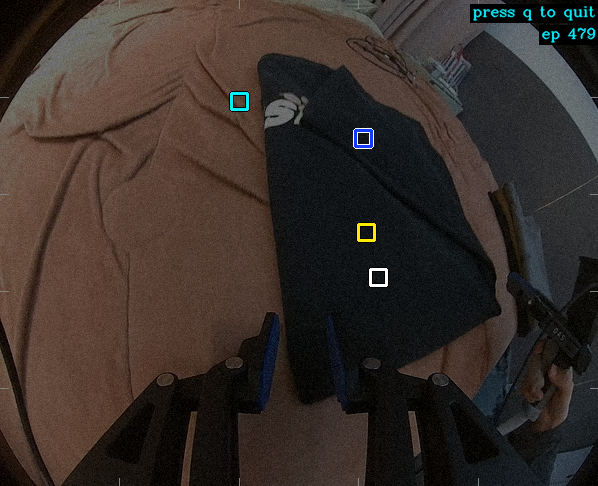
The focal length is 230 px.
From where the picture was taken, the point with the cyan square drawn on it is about 18 centimetres away.
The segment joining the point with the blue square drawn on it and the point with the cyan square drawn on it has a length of 13 centimetres.
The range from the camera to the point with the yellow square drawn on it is 17 centimetres.
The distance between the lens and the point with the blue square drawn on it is 20 centimetres.
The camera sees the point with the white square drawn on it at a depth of 16 centimetres.
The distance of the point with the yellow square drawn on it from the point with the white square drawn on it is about 4 centimetres.
